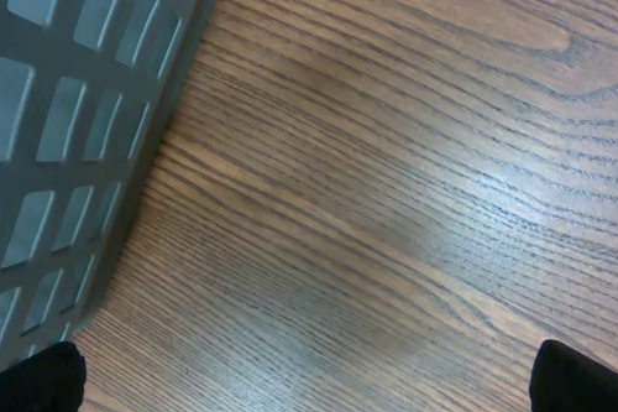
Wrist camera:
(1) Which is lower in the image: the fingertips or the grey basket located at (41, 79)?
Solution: The fingertips
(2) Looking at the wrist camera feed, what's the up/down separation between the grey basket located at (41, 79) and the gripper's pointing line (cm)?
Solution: Up 5.8 cm
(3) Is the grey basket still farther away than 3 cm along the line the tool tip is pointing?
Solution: Yes
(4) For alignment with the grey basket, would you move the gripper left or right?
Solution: Left
